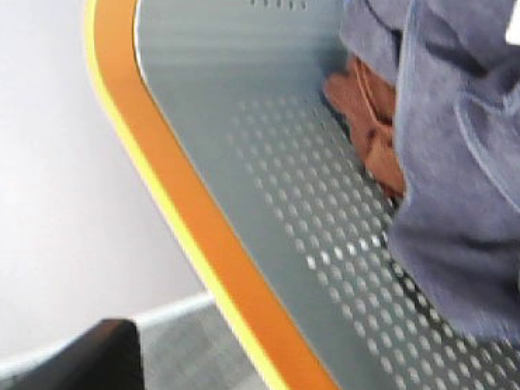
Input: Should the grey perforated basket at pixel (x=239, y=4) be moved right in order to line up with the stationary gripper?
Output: yes
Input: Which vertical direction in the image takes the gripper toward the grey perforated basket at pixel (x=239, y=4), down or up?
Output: up
